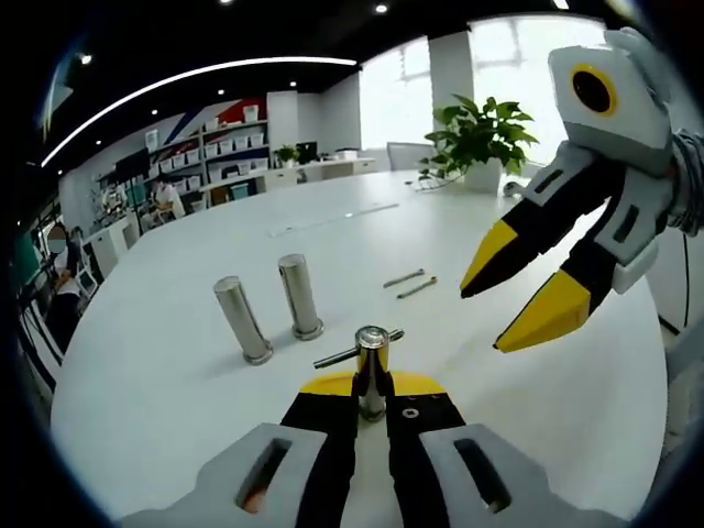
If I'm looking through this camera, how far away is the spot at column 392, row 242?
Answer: About 334 millimeters.
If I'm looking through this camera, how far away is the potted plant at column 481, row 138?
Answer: About 598 millimeters.
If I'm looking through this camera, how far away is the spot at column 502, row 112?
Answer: About 551 millimeters.
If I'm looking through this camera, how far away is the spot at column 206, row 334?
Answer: About 172 millimeters.
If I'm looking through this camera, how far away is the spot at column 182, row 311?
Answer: About 200 millimeters.
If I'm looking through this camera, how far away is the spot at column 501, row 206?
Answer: About 543 millimeters.
